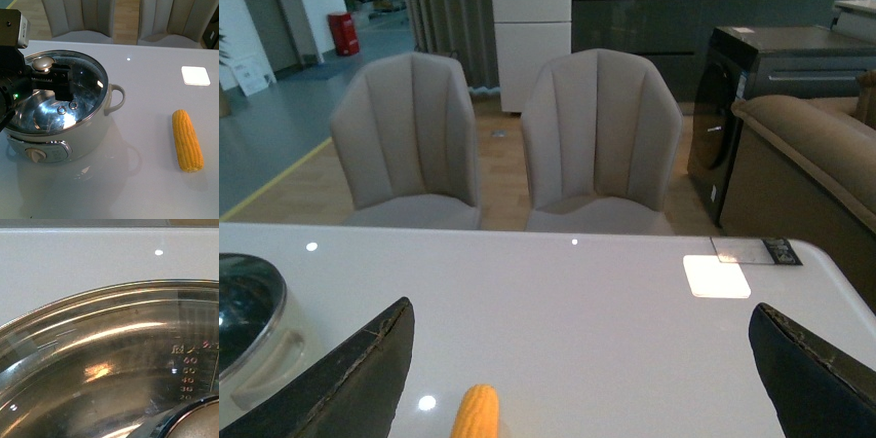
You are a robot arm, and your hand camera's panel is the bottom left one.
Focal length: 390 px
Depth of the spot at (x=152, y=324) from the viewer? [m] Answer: approximately 0.192 meters
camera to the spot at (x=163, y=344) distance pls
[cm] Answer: approximately 19.4 centimeters
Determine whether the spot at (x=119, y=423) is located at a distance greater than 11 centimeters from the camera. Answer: yes
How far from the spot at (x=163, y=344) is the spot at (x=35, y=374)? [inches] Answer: approximately 2.5 inches
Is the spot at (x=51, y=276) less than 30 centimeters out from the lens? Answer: no
